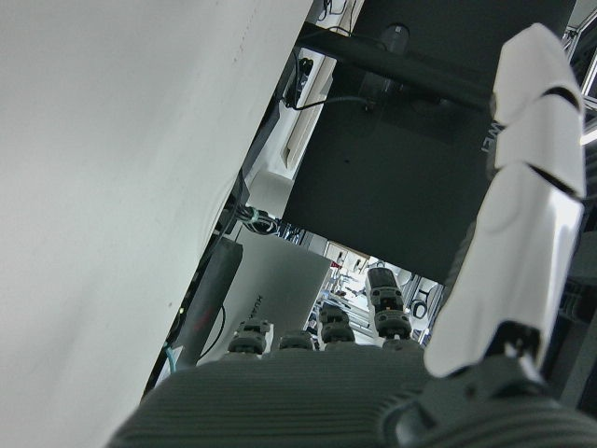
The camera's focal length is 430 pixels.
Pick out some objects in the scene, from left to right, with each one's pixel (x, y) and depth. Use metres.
black rectangular bar: [222, 267]; 0.696 m
black cable: [257, 221]; 0.683 m
black rectangular bar: [365, 55]; 0.619 m
black monitor: [402, 181]; 0.685 m

